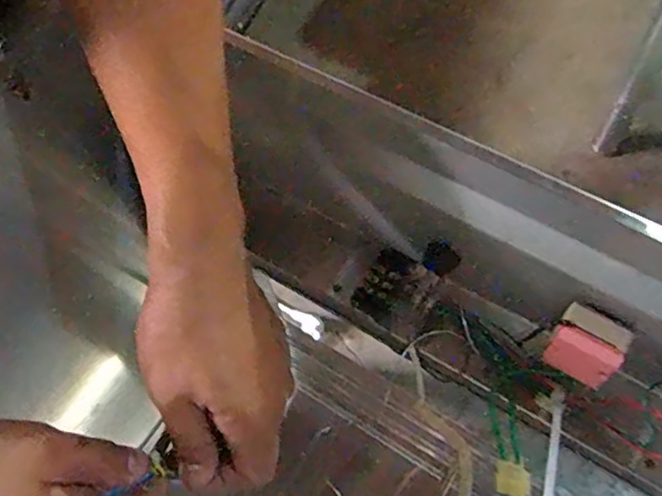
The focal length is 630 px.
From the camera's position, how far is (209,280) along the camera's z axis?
30.7cm

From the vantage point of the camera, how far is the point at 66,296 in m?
0.845

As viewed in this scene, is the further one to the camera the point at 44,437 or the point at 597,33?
the point at 597,33

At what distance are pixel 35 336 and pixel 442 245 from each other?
632 mm

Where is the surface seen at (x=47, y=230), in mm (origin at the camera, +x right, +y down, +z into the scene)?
(-381, -23, 851)

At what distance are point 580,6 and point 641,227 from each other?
4.374ft

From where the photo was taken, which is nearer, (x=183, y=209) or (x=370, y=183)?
(x=183, y=209)

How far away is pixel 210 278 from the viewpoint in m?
0.307

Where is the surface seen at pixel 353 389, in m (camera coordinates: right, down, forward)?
(0.029, 0.184, 0.821)

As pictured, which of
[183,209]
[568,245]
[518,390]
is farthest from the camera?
[518,390]

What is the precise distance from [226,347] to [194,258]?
4.7 cm

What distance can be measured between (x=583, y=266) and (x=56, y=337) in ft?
2.320

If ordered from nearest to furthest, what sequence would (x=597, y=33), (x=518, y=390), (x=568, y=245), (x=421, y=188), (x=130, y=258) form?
(x=568, y=245), (x=421, y=188), (x=518, y=390), (x=130, y=258), (x=597, y=33)

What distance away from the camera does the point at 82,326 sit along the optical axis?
842 millimetres

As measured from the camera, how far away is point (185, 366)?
1.017 ft

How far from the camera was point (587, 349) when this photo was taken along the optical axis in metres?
0.337

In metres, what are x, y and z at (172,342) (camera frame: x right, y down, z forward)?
(-0.077, 0.046, 0.310)

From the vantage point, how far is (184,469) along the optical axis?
345 millimetres

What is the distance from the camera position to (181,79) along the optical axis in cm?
27.9

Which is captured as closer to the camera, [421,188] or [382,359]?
[421,188]

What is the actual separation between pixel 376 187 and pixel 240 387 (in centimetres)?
14.8

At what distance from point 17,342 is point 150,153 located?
2.069 ft

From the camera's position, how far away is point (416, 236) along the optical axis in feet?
1.328
